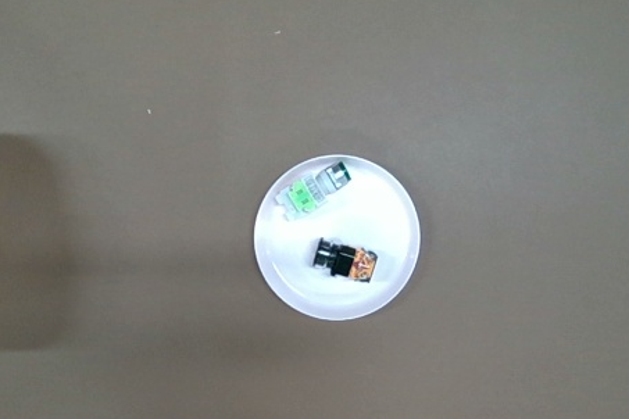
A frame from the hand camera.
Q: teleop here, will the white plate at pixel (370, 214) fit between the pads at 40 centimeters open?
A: Yes.
